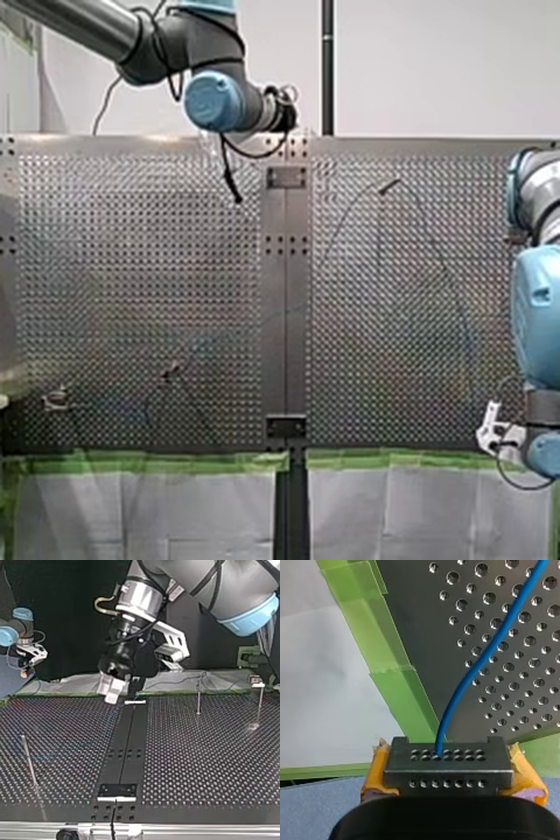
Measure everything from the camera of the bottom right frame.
1. What's the additional depth of the point at 339,732 compared with the point at 542,650 in inches? Round it.
It's 5 inches deeper.
2. How far do you reckon the point at 341,810 is from the point at 313,667 in inches? Round it.
Somewhere around 9 inches.
3. The point at 518,675 — depth in inches? Round it.
It's 11 inches away.
4. How far are the point at 339,732 and the point at 558,625 from each other in inches? Round it.
Close to 10 inches.
5. From this vantage point, how far off is the point at 341,810 in inches? Round it.
Estimated at 19 inches.
